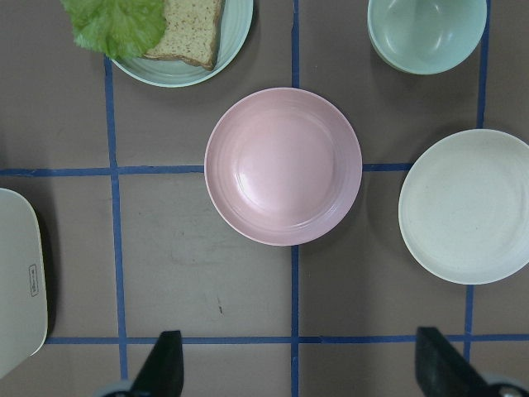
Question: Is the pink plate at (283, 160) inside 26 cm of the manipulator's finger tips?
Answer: No

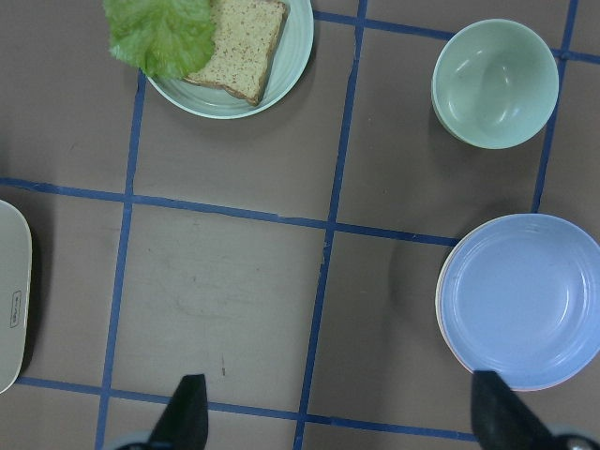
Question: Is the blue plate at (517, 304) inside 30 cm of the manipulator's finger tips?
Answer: No

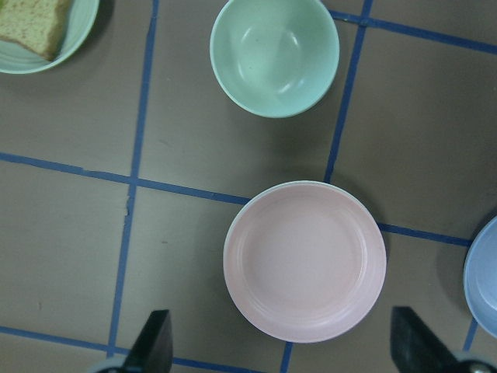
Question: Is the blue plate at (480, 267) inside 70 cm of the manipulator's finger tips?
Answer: Yes

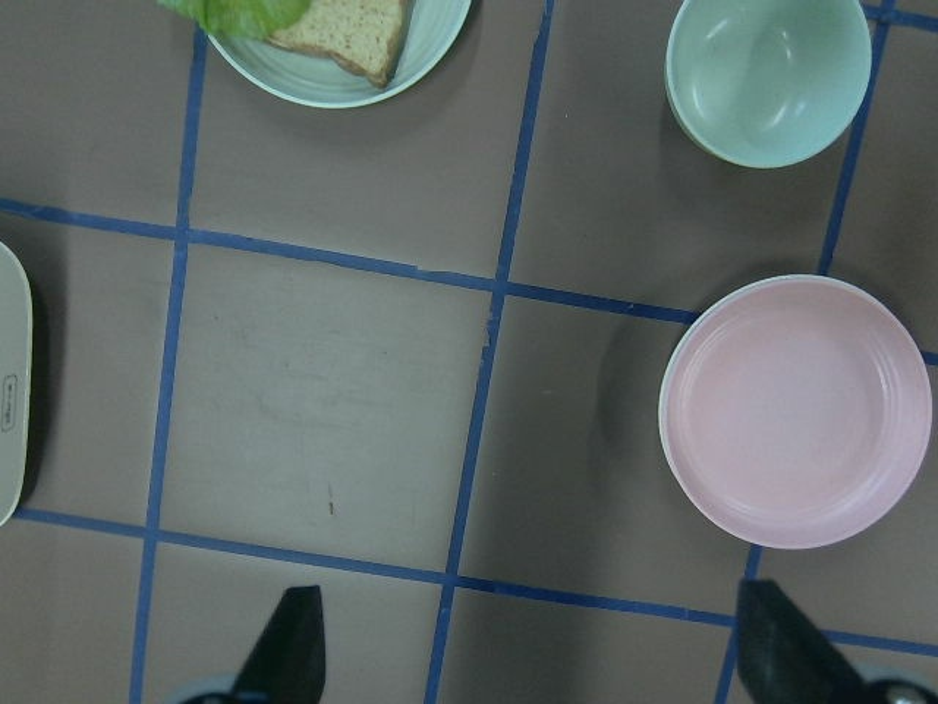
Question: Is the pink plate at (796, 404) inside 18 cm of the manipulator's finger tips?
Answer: No

